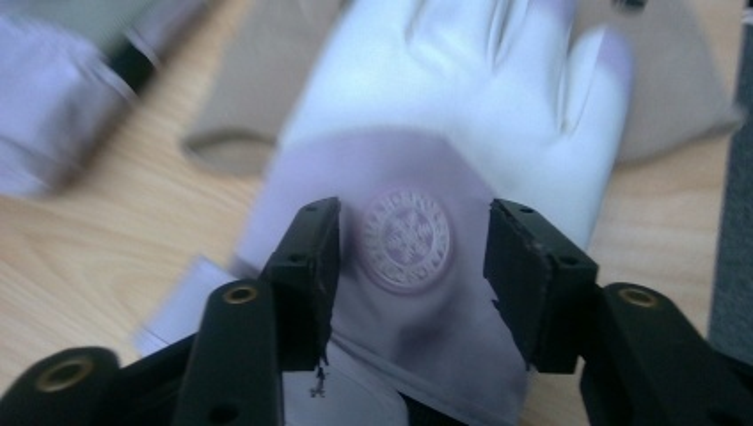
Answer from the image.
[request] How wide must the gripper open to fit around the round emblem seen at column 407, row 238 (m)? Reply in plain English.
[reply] The round emblem seen at column 407, row 238 is approximately 0.024 metres in width.
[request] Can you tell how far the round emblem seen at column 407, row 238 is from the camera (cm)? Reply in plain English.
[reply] Along the camera's viewing axis, the round emblem seen at column 407, row 238 is 10.2 centimetres out.
